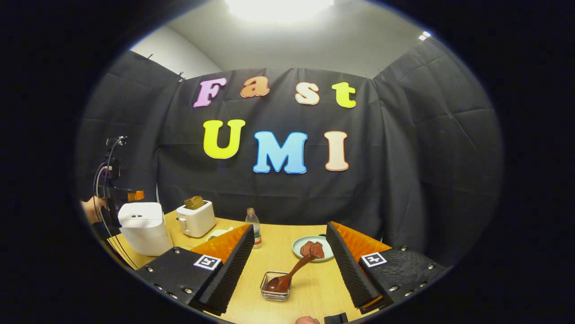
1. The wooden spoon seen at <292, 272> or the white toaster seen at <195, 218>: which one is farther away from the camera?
The white toaster
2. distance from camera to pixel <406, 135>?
70.0 cm
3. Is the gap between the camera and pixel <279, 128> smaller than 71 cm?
No
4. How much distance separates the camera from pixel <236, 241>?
9.9 cm
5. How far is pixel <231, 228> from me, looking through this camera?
68.0 cm
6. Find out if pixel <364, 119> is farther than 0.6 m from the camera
Yes
